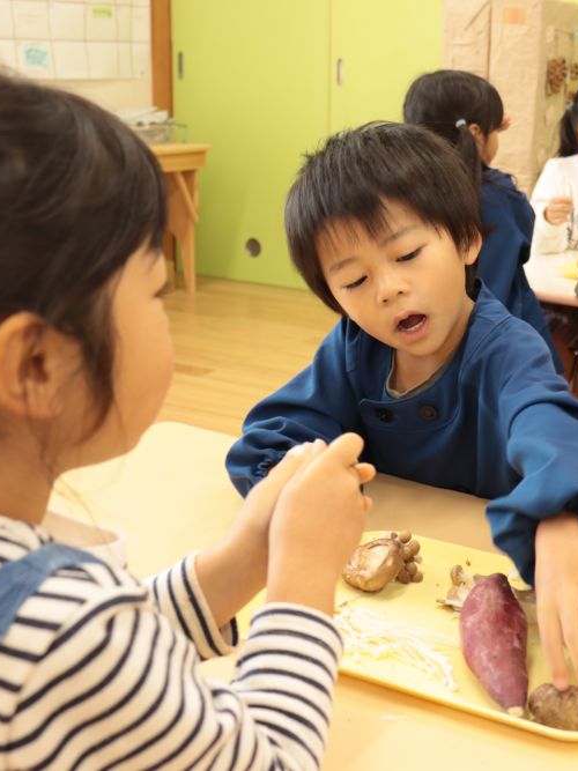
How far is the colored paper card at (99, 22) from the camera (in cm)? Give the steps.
Endpoints: (101, 3), (101, 40)
Real span ≈ 17.6 cm
Span in the image = 40 − 3 = 37 px
Focal length ≈ 1130 px
Distance = focal length × real span / span in the image = 1130 × 17.6 / 37 = 537.5 cm
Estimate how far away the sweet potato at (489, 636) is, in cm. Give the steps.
Endpoints: (500, 573), (500, 707)
Real span ≈ 11.5 cm
Span in the image = 707 − 573 = 134 px
Distance = focal length × real span / span in the image = 1130 × 11.5 / 134 = 97.0 cm
